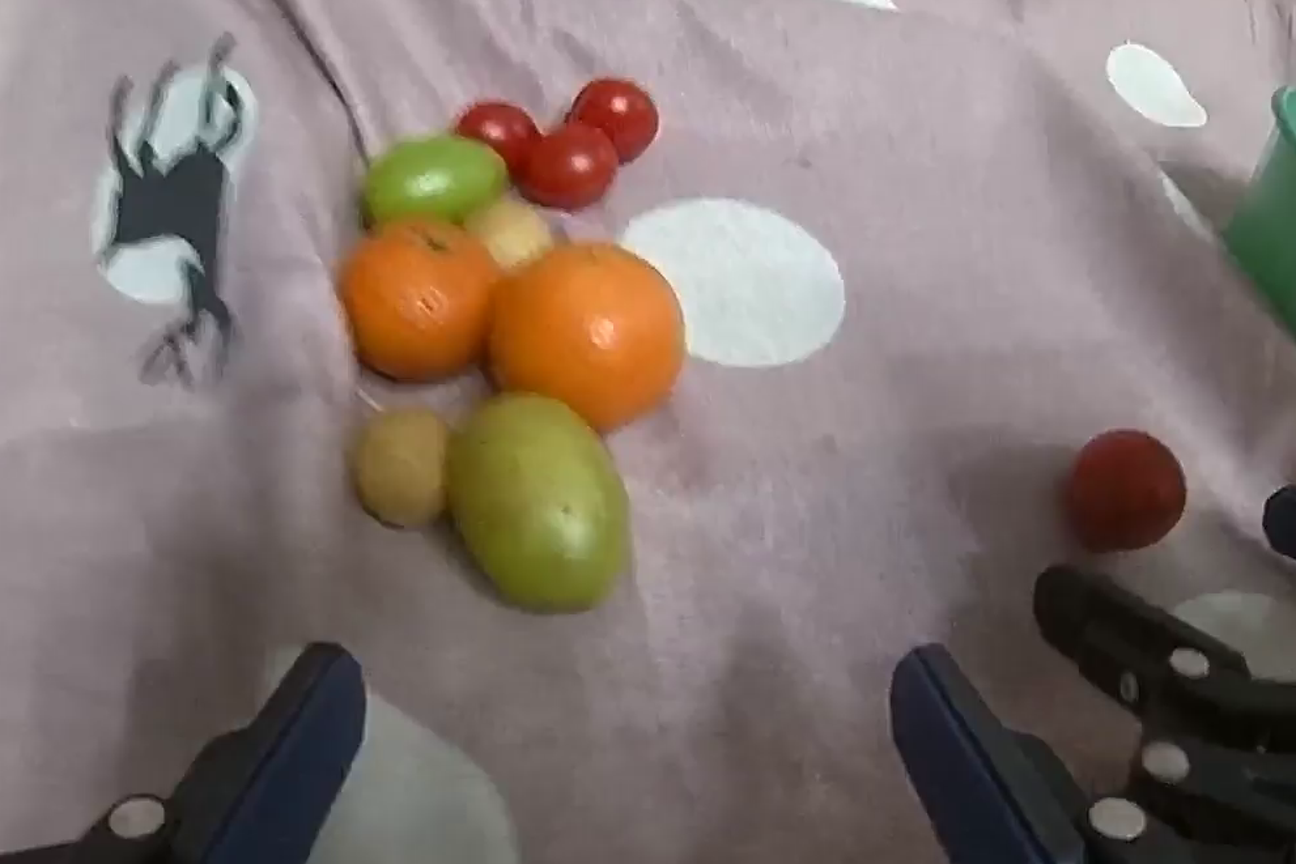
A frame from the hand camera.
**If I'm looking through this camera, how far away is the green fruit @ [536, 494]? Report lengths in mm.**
164

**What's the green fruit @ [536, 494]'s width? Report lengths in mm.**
39

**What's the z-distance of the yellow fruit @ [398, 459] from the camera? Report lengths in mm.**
175

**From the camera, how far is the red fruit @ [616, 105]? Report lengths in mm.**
257

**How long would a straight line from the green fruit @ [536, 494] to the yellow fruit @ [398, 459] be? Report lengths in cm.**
3.5

